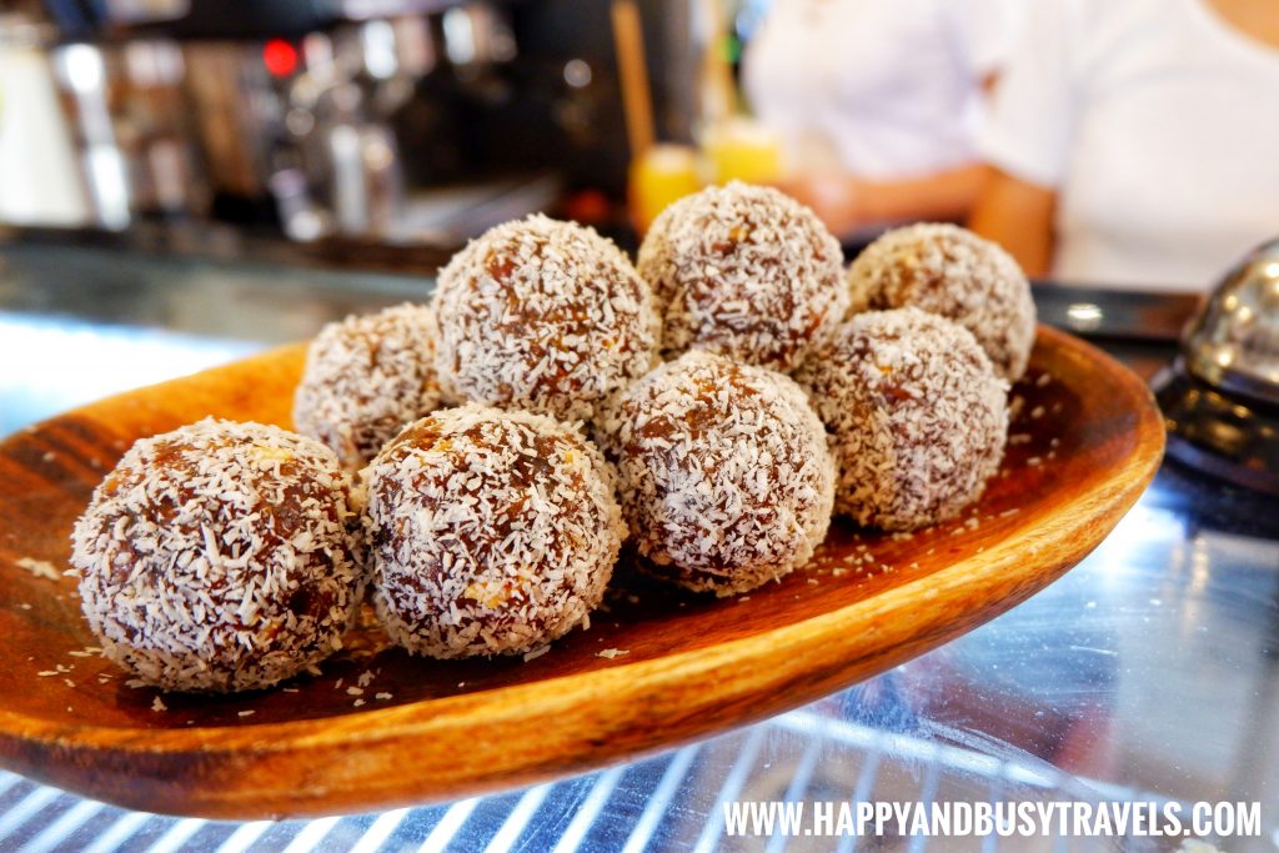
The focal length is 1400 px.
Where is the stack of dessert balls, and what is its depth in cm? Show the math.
Location: (565, 443)
Edge pixels: (81, 582), (1032, 306)
Span in pixels = sqrt((1032 - 81)**2 + (582 - 306)**2) = 990 px
True span ~ 16.0 cm
Depth = focal length * true span / span in pixels = 1400 * 16.0 / 990 = 22.6 cm
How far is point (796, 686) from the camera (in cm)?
20.5
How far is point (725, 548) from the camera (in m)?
0.22
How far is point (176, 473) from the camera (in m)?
0.22
